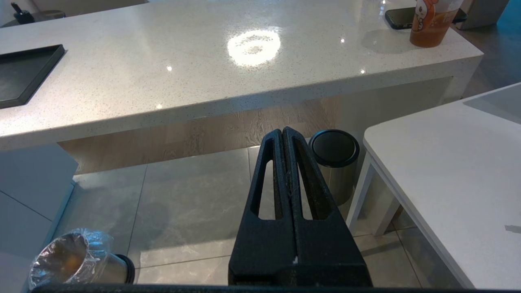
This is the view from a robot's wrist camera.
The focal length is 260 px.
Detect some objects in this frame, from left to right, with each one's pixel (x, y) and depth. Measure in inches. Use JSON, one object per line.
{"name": "black tray", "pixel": [22, 73], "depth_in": 25.4}
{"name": "trash can with lid", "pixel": [81, 255], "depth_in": 38.5}
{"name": "white table", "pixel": [149, 64], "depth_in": 23.9}
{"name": "trash can with lid", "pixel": [338, 150], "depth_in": 41.0}
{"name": "black smartphone", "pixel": [399, 18], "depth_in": 22.8}
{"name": "white table", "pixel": [454, 168], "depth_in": 17.3}

